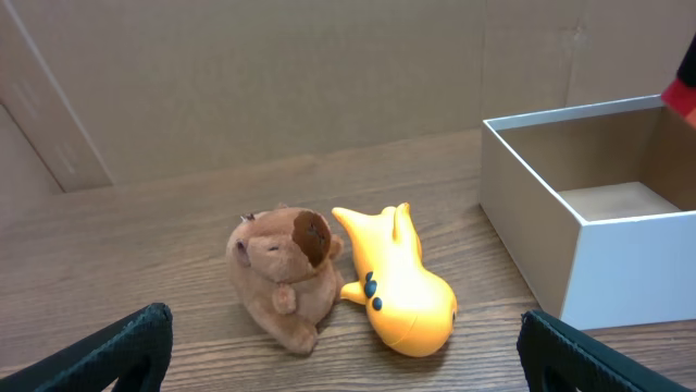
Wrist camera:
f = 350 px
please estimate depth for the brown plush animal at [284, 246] Roughly 25 cm.
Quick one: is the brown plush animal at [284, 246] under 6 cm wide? No.
